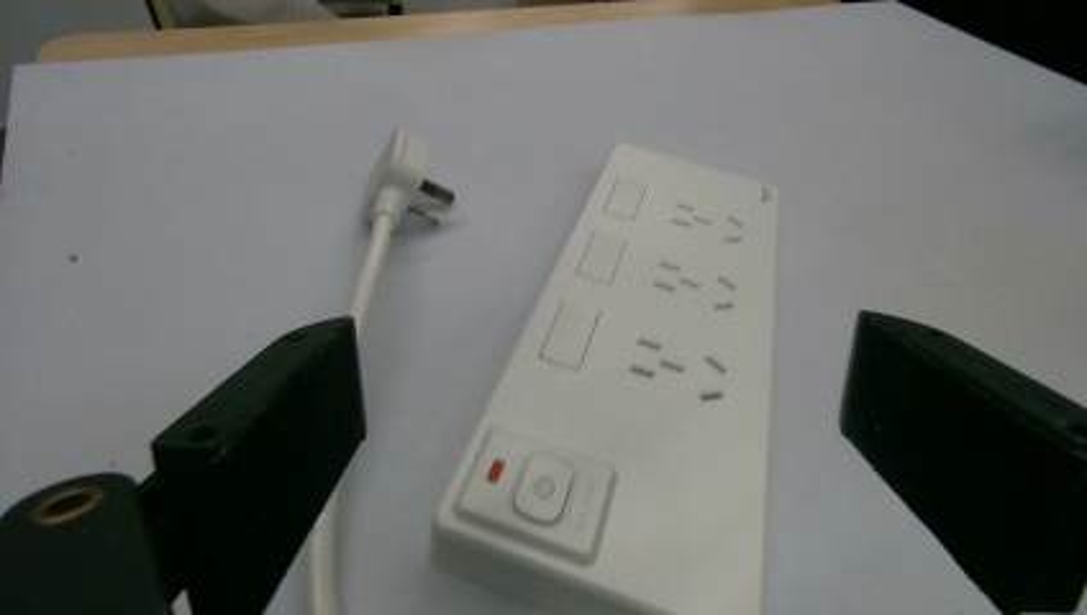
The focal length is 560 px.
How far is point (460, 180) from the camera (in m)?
0.286
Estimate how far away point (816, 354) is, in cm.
23.2
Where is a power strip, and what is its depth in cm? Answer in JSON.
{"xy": [601, 513], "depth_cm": 14.5}
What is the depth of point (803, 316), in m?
0.248
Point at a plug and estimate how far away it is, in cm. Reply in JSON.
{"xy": [398, 185], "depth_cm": 23.2}
